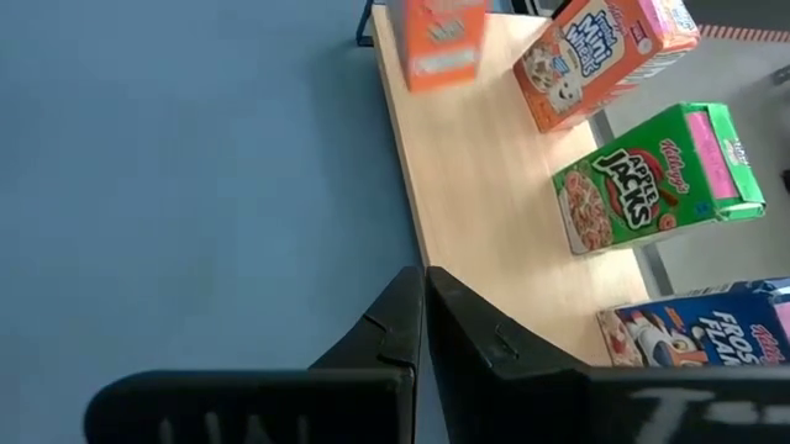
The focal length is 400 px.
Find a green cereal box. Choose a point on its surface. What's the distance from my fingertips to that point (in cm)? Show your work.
Where the fingertips would meet: at (431, 288), depth ≈ 10.9 cm
Green cereal box: at (664, 180), depth ≈ 24.9 cm
Ahead = object depth - fingertip depth = 24.9 - 10.9 = 14.0 cm
Right of the fingertips ≈ 16.1 cm
Down from the fingertips ≈ -4.4 cm
Distance = √(ahead² + right² + down²) = √(14.0² + 16.1² + (-4.4)²) = 21.8 cm
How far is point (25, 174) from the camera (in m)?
0.27
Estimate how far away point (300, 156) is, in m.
0.33
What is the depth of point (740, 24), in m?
2.19
